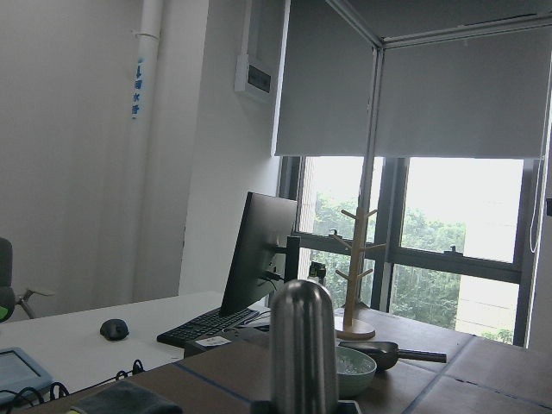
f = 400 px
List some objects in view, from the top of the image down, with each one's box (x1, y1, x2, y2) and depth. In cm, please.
1. black computer monitor: [220, 192, 299, 316], 120.3 cm
2. wooden tree stand: [330, 207, 385, 340], 110.6 cm
3. black keyboard: [157, 308, 260, 348], 132.0 cm
4. black computer mouse: [100, 319, 129, 341], 116.1 cm
5. metal scoop: [339, 341, 447, 371], 84.2 cm
6. light green bowl: [336, 346, 377, 398], 75.8 cm

